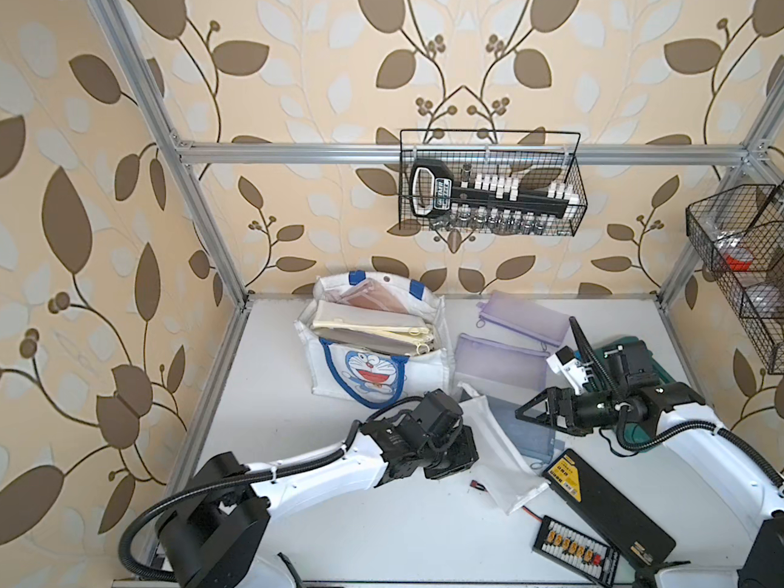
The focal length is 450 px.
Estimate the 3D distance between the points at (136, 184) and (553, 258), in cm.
94.6
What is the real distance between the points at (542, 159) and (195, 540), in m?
0.89
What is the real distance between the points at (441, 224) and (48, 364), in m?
0.68
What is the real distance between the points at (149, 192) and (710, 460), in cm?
105.9
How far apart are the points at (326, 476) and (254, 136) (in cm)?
76.6
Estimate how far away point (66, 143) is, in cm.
68.6
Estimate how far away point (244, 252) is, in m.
1.17
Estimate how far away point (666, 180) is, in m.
1.00
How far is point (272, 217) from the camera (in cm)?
108.2
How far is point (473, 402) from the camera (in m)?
0.90
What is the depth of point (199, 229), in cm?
106.9
